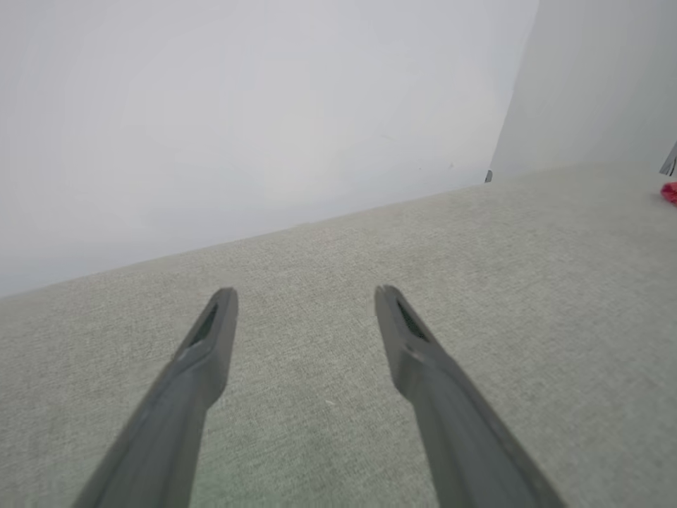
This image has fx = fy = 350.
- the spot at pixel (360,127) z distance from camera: 47.2 cm
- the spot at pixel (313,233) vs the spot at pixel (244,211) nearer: the spot at pixel (313,233)
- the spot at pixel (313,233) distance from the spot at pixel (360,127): 24.3 cm
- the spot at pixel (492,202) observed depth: 34.4 cm
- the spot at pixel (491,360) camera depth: 19.3 cm
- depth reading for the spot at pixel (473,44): 49.6 cm
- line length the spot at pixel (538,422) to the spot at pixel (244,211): 37.9 cm
